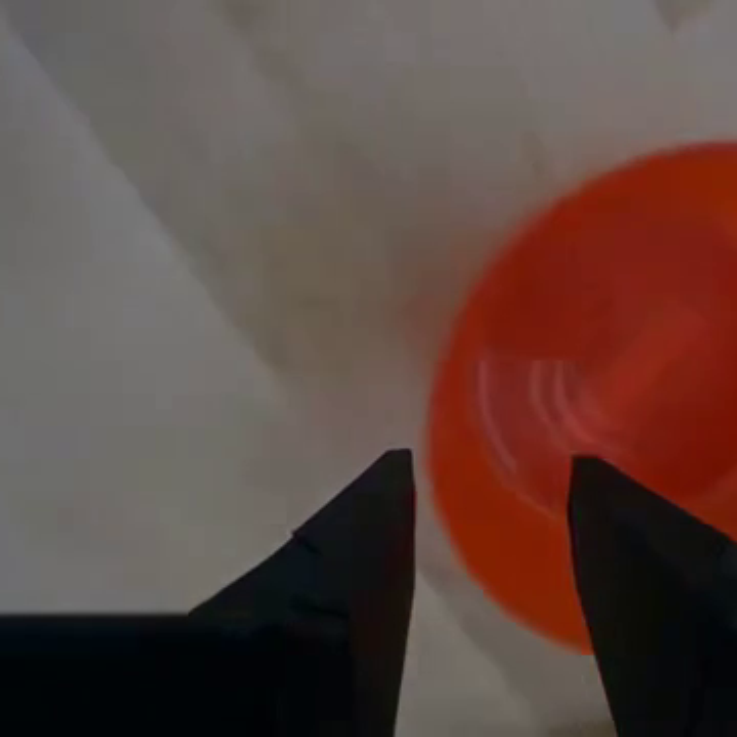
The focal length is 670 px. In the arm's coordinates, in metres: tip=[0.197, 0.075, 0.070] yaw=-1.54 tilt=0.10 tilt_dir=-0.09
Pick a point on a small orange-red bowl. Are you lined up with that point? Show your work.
Small orange-red bowl: at (725, 379)
Going straight down, the gripper lands at: (459, 370)
Gap right in the picture ≈ 0.073 m
Gap up in the picture ≈ -0.003 m
Picture right, in the arm's axes = (cos(yaw), sin(yaw)) = (cos(-1.54), sin(-1.54)) = (0.031, -1.000)
Picture up, in the arm's axes = (-sin(yaw), cos(yaw)) = (1.000, 0.031)
Move = gap right * picture right + gap up * picture up = 0.073 * (0.031, -1.000) + (-0.003) * (1.000, 0.031) = (-0.001, -0.073) m
Target = tip + move = (0.197, 0.075) + (-0.001, -0.073) = (0.196, 0.002) m
Length of the move = sqrt((-0.001)^2 + (-0.073)^2) = 0.073 m
Lined up (within 0.02 m)? 0.073 >= 0.02, so no
